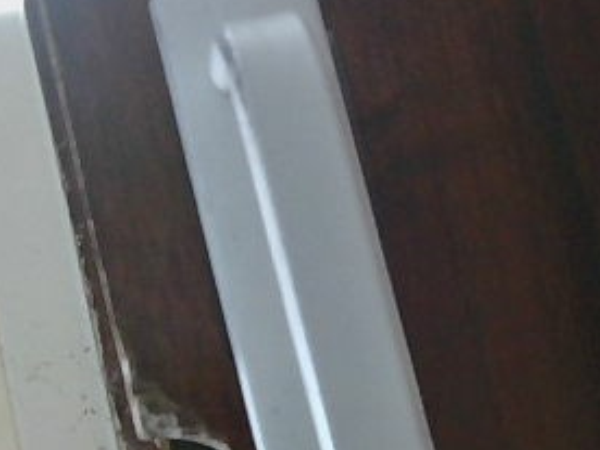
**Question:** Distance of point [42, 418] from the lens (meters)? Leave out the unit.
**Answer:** 0.300

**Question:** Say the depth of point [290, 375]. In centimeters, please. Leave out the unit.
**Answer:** 16.0

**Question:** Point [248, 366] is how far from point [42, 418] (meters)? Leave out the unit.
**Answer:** 0.155

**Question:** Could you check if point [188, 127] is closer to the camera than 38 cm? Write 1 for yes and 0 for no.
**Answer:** 1

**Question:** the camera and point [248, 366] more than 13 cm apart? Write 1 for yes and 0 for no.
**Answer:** 1

